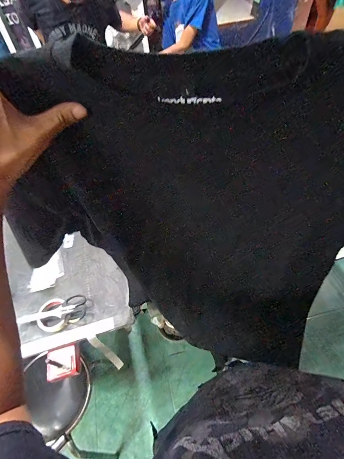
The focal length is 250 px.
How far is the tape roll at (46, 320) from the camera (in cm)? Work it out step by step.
Edge pixels: (52, 299), (52, 333)
Physical size ≈ 10.3 cm
Size in pixels = 333 - 299 = 34 px
Distance = focal length · physical size / size in pixels = 250 · 10.3 / 34 = 75.7 cm
